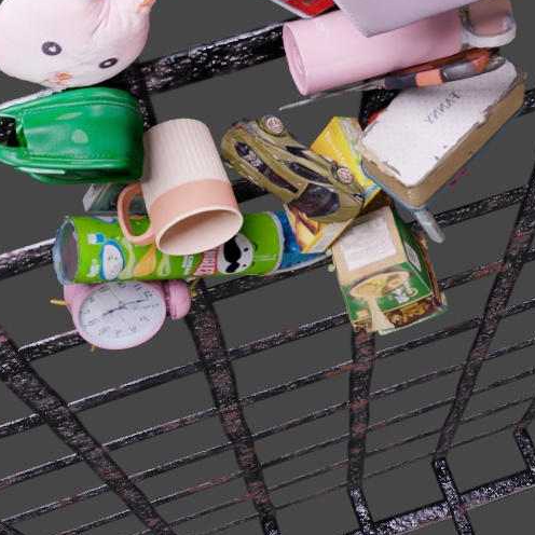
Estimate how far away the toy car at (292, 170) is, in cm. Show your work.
Edges: (230, 126), (356, 216)
Actual size across the line of sight ~ 15.4 cm
Apparent size = sqrt((356 - 230)**2 + (216 - 126)**2) = 155 px
Focal length ~ 990 px
Depth = focal length * actual size / apparent size = 990 * 15.4 / 155 = 98.4 cm
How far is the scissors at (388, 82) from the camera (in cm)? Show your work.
Edges: (281, 110), (498, 49)
Actual size across the line of sight ~ 20.4 cm
Apparent size = sqrt((498 - 281)**2 + (110 - 49)**2) = 225 px
Depth = focal length * actual size / apparent size = 990 * 20.4 / 225 = 89.8 cm
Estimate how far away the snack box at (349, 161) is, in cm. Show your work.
Edges: (354, 118), (311, 253)
Actual size across the line of sight ~ 15.2 cm
Apparent size = sqrt((354 - 311)**2 + (253 - 118)**2) = 142 px
Depth = focal length * actual size / apparent size = 990 * 15.2 / 142 = 106.0 cm
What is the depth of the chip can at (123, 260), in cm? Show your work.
Edges: (52, 251), (283, 241)
Actual size across the line of sight ~ 24.2 cm
Apparent size = sqrt((283 - 52)**2 + (251 - 241)**2) = 231 px
Depth = focal length * actual size / apparent size = 990 * 24.2 / 231 = 103.7 cm
